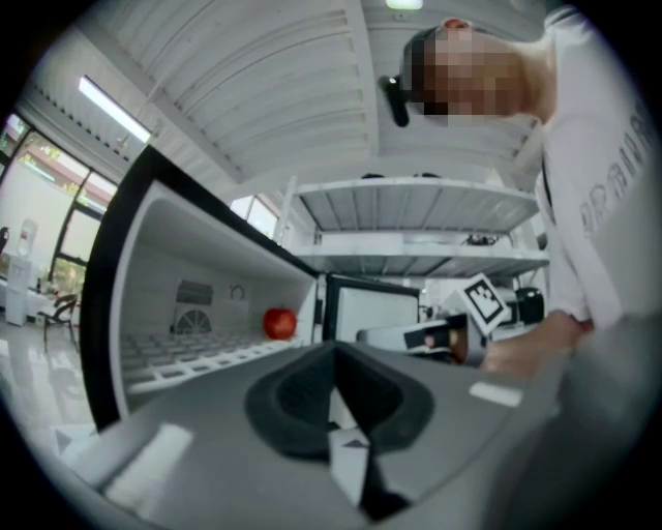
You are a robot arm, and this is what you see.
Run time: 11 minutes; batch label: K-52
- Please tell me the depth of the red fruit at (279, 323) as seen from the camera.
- It's roughly 30.6 centimeters from the lens.
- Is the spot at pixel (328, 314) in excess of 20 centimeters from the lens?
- yes
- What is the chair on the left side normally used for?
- Sitting on
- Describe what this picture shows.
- A wide-angle view over a dark gripper shows an open white-lined compartment with a round red item inside, while a person in a light top stands on the right in a bright room.
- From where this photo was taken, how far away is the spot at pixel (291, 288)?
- About 40.1 centimeters from the camera.
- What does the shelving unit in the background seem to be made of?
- It seems to be made of white-painted metal.
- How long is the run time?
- The run time is 11 minutes.
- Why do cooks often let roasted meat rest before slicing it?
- Resting helps the meat keep more of its juices when it is cut.
